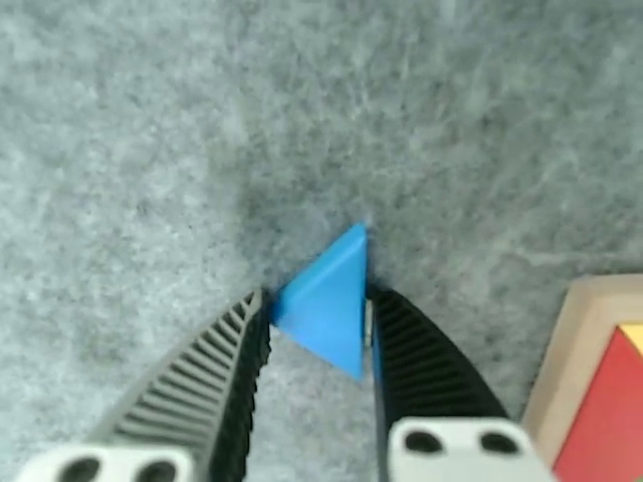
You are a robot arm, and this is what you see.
(1) Which has the lower depth value, the wooden tray seen at (568, 351) or point (309, 150)?
Solution: point (309, 150)
(2) Which has the lower depth value, point (542, 406) or point (352, 265)?
Solution: point (352, 265)
(3) Which has the lower depth value, point (516, 194) or point (522, 408)?
Solution: point (516, 194)
(4) Point (518, 203) — depth?
Solution: about 10.5 cm
